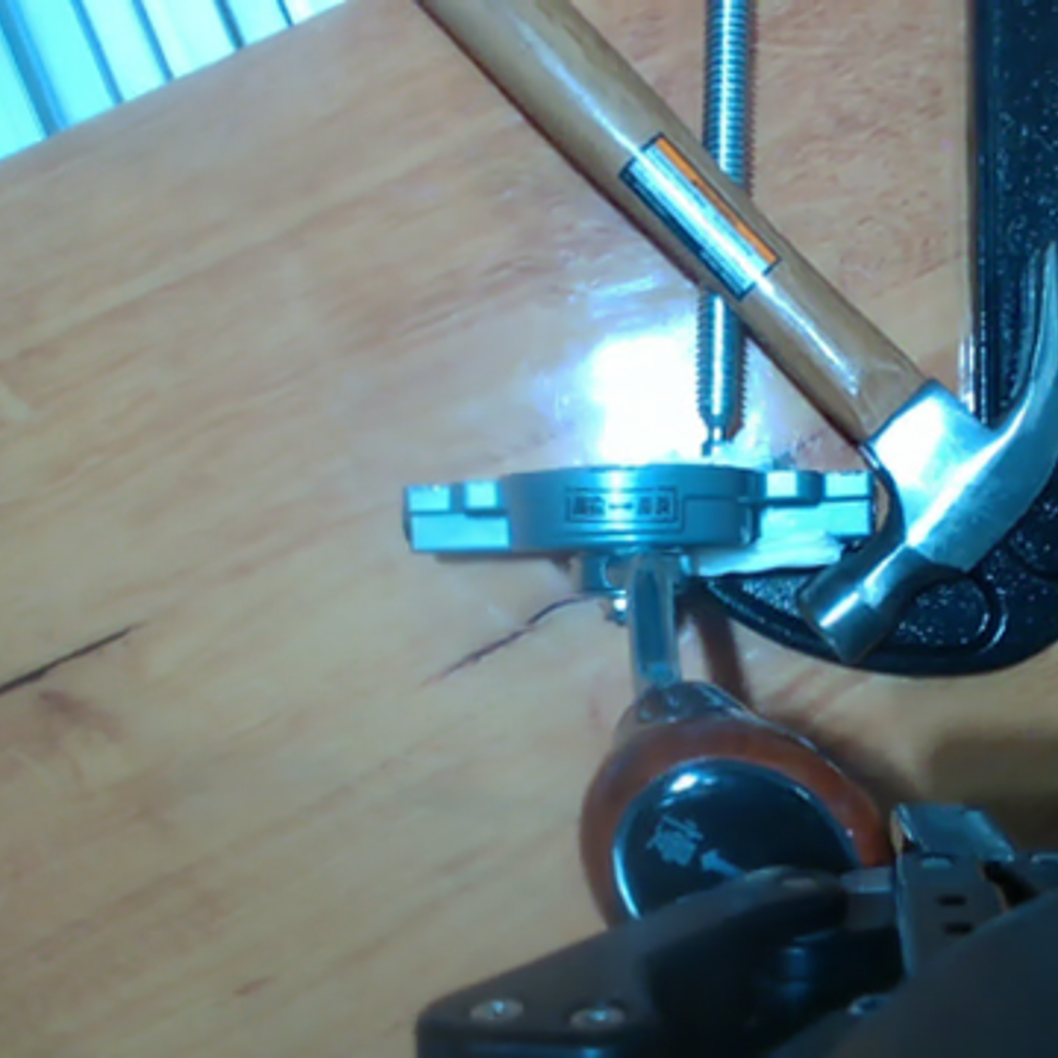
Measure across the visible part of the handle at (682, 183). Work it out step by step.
True size: about 3.0 cm
Edges: (639, 225), (709, 158)
Size in the image = sqrt((709 - 639)^2 + (225 - 158)^2) = 97 px
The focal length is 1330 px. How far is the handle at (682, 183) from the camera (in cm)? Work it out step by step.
Depth = focal length * true size / size in the image = 1330 * 3.0 / 97 = 41.1 cm
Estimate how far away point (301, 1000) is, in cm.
45.1
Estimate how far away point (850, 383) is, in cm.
40.9
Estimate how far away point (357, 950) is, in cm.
45.1
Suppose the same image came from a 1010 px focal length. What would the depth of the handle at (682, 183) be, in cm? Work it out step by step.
Depth = focal length * true size / size in the image = 1010 * 3.0 / 97 = 31.2 cm
